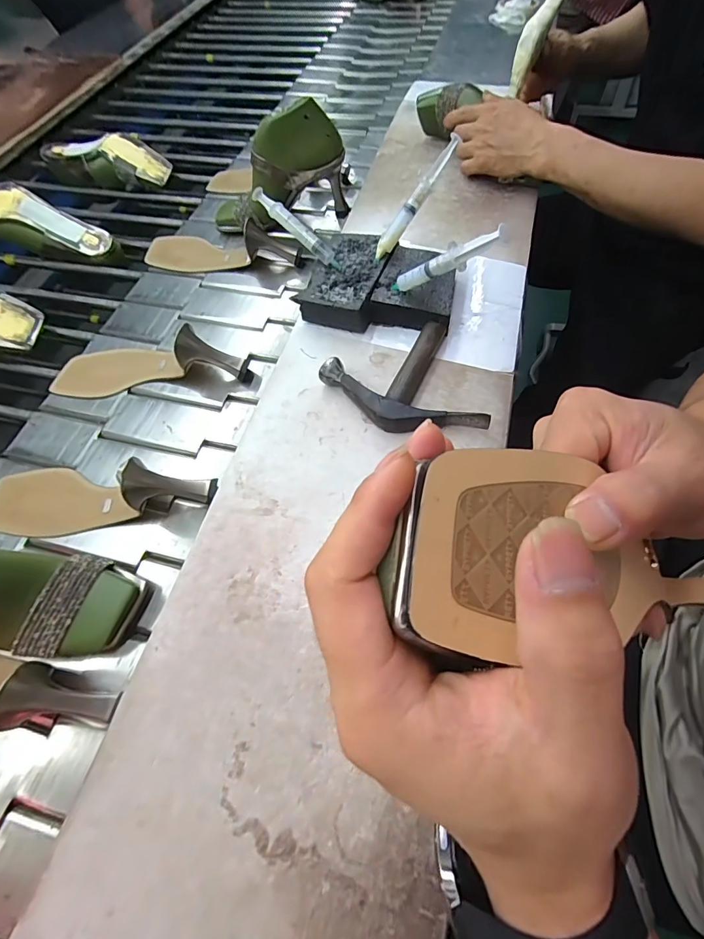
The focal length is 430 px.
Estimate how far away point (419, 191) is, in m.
0.469
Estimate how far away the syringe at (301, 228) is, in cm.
48.8
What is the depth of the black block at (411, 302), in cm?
48.9
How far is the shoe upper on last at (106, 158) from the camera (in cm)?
76.9
